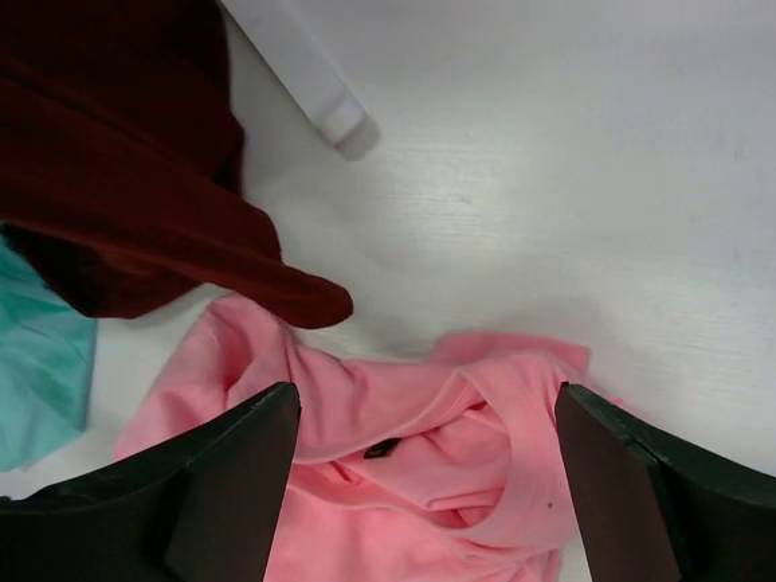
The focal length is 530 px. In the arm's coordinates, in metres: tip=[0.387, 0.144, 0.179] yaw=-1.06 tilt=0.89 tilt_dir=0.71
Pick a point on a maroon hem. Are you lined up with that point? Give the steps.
Maroon hem: at (176, 229)
Going straight down, the gripper lands at: (484, 365)
Error right in the image: about -0.092 m
Error up in the image: about 0.053 m
Image right, in the arm's axes = (cos(yaw), sin(yaw)) = (cos(-1.06), sin(-1.06)) = (0.489, -0.872)
Image up, in the arm's axes = (-sin(yaw), cos(yaw)) = (0.872, 0.489)
Move = error right * image right + error up * image up = -0.092 * (0.489, -0.872) + 0.053 * (0.872, 0.489) = (0.001, 0.106) m
Target = tip + move = (0.387, 0.144) + (0.001, 0.106) = (0.388, 0.250) m
Distance to move = sqrt(0.001^2 + 0.106^2) = 0.106 m
Lined up (within 0.02 m)? 0.106 >= 0.02, so no
